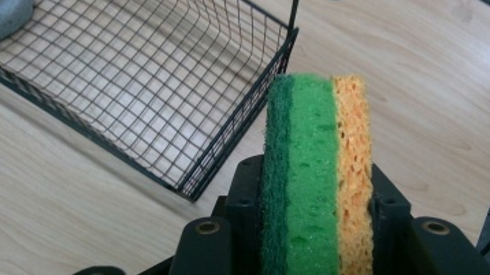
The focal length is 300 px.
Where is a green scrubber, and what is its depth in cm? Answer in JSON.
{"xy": [300, 262], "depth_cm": 6.7}
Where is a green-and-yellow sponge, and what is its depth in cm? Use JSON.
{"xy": [316, 241], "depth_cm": 6.8}
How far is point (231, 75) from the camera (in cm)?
28.4
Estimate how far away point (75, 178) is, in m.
0.245
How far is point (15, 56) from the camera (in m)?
0.259
